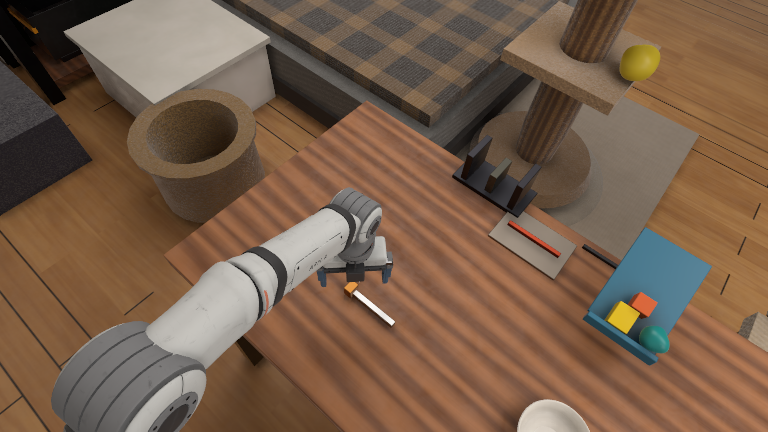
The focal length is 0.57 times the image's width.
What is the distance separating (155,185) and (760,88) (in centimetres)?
346.6

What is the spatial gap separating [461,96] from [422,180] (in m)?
1.000

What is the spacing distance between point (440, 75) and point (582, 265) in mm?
1247

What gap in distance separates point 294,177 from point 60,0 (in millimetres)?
2265

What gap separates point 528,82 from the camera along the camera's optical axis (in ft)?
8.322

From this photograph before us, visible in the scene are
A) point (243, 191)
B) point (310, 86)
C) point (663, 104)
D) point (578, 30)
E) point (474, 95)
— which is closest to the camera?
point (578, 30)

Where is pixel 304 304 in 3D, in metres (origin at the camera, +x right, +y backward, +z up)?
(-0.172, -0.957, -0.191)

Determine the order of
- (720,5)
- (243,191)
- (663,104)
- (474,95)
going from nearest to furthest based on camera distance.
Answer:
(243,191) → (474,95) → (663,104) → (720,5)

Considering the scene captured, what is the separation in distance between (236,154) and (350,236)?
126.4cm

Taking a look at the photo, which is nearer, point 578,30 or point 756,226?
point 578,30

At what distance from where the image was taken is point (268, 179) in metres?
1.139

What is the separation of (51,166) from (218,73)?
33.67 inches

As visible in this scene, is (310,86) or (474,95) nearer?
(474,95)

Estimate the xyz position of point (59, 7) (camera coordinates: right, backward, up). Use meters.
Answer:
(-1.628, -2.225, 1.046)

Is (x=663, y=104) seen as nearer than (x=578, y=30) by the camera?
No

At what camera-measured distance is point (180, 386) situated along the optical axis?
0.377 metres

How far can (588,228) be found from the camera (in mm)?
2041

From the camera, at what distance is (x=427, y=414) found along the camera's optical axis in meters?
0.846

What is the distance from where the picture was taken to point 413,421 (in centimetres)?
83.8

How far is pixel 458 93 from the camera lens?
196.7 centimetres

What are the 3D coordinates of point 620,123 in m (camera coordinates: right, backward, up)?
(1.300, -2.438, 0.509)

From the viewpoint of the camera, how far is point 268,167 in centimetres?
216.9

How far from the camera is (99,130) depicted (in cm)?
225.0
